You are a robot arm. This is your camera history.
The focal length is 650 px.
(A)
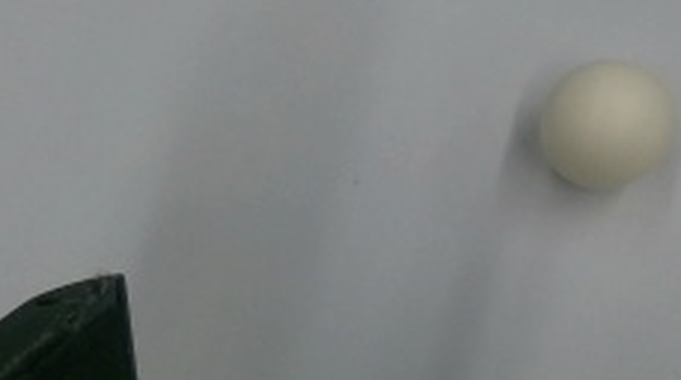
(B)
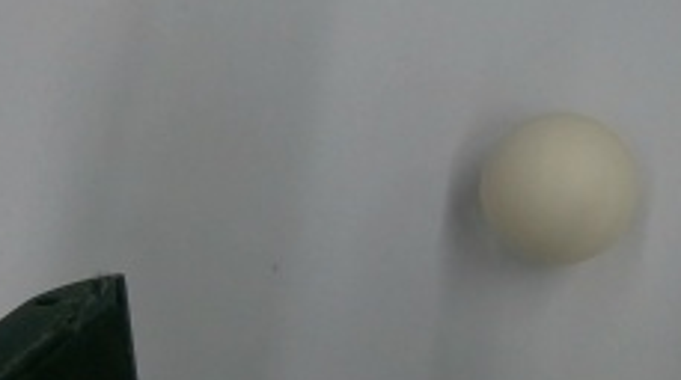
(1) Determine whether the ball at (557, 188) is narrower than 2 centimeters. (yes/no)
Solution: no
